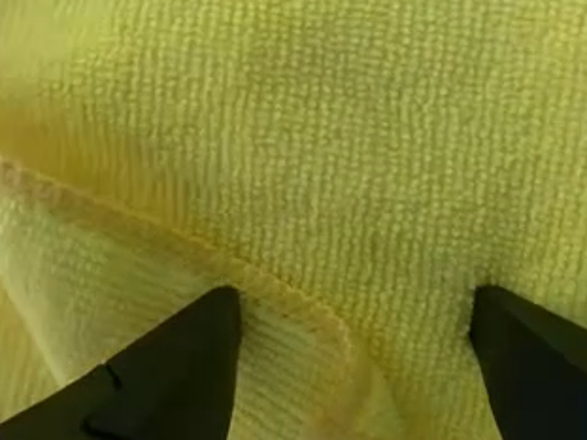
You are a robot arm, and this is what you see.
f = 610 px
camera to the spot at (455, 376) distance pls
No need to be exact. Reply in plain English.
Answer: The spot at (455, 376) sits 11 cm from the camera.
camera to the spot at (438, 329) distance pls
No need to be exact. Reply in plain English.
Answer: The spot at (438, 329) sits 10 cm from the camera.
camera to the spot at (236, 178) distance pls
No need to be exact. Reply in plain English.
Answer: The spot at (236, 178) sits 10 cm from the camera.
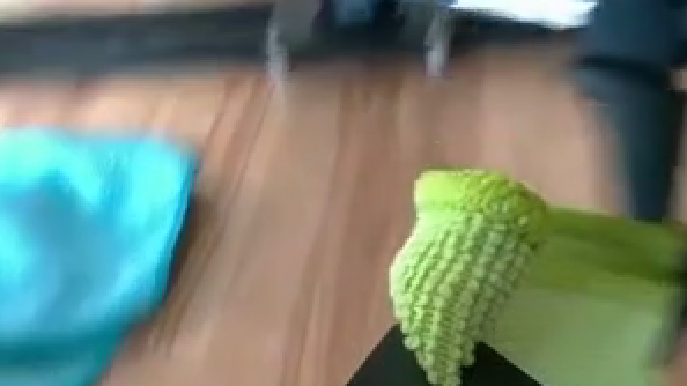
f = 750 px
camera to the spot at (202, 223) distance pls
No need to be exact. Reply in plain English.
Answer: The spot at (202, 223) sits 40 cm from the camera.
camera to the spot at (237, 206) distance pls
No need to be exact. Reply in plain English.
Answer: The spot at (237, 206) sits 41 cm from the camera.
camera to the spot at (315, 303) distance pls
No need to be exact. Reply in plain English.
Answer: The spot at (315, 303) sits 34 cm from the camera.
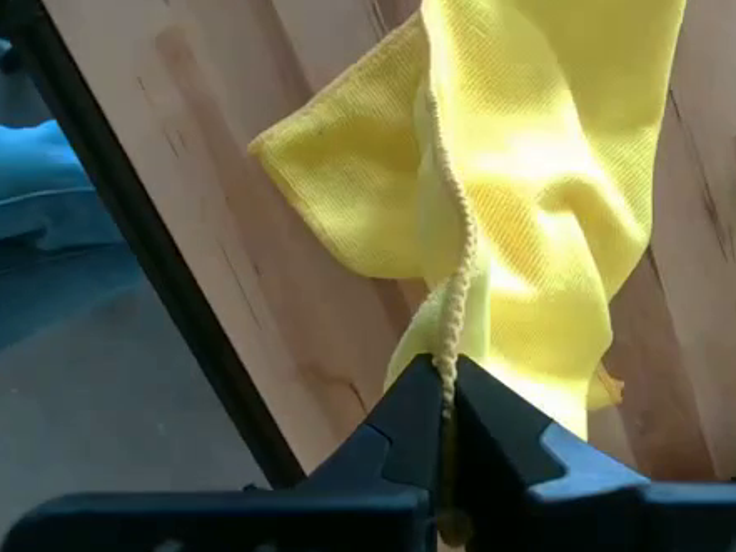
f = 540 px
camera to the spot at (686, 369) distance pls
No need to be exact. Reply in plain English.
Answer: The spot at (686, 369) sits 30 cm from the camera.
camera to the spot at (282, 409) distance pls
No need to be exact. Reply in plain English.
Answer: The spot at (282, 409) sits 31 cm from the camera.
camera to the spot at (686, 255) distance pls
No need to be exact. Reply in plain English.
Answer: The spot at (686, 255) sits 28 cm from the camera.
